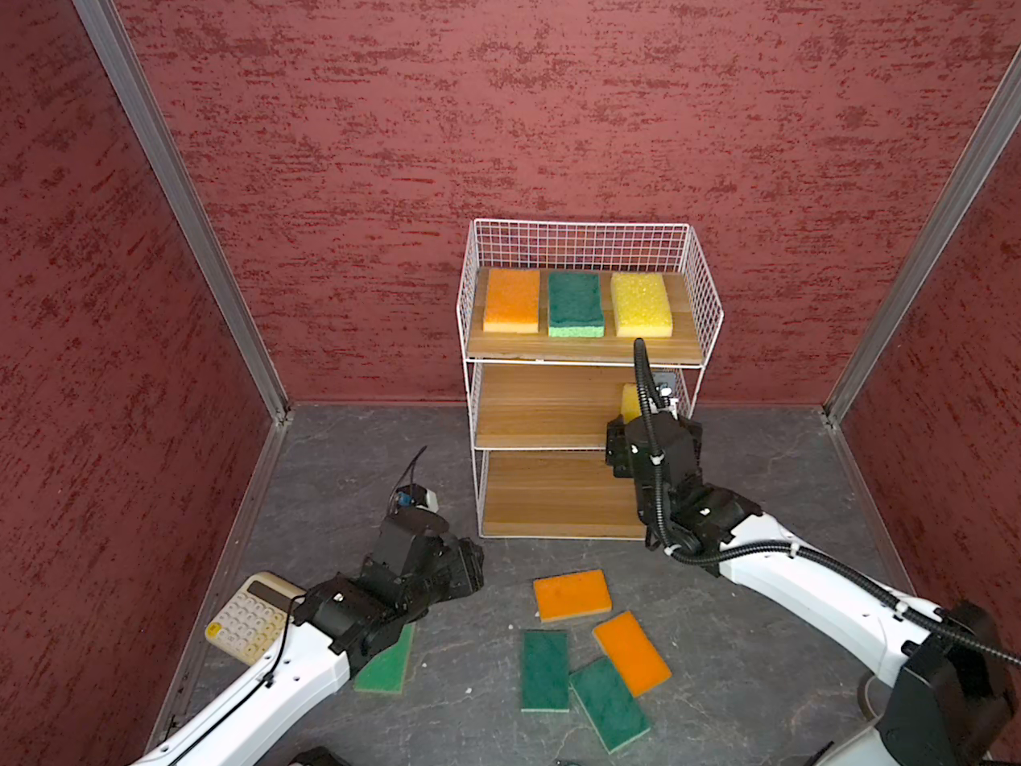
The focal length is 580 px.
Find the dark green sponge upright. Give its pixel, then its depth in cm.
(544, 656), 89.1 cm
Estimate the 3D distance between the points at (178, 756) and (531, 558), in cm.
63.6
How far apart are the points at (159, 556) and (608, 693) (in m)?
0.705
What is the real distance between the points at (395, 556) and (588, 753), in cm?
44.7
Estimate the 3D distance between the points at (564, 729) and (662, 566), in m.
0.320
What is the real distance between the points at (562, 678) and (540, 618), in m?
0.102
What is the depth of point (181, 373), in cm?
94.2
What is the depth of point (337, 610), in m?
0.545
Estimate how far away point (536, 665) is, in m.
0.876
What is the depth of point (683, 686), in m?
0.876
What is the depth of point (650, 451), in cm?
59.0
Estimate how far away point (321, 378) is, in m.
1.234
